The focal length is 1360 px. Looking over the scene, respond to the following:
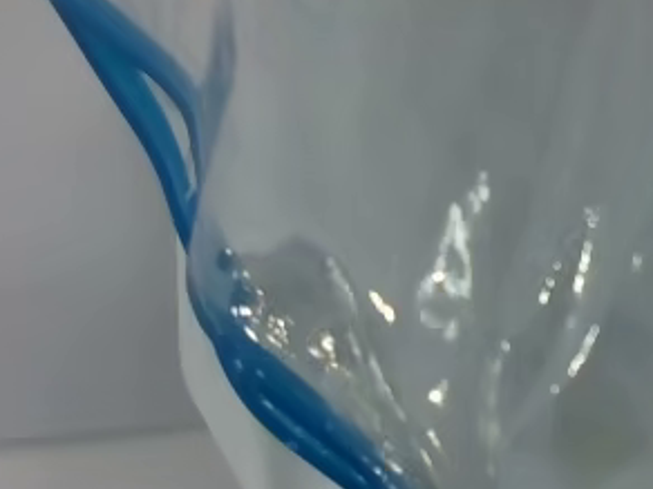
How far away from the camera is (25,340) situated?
103.3cm

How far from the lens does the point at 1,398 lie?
1.073 m

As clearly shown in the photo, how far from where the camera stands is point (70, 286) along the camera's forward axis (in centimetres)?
100.1

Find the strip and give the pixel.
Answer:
[278, 396]

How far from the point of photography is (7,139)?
0.907 meters

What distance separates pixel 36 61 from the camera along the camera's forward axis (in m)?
0.872

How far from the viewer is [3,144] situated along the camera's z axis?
90.8 centimetres
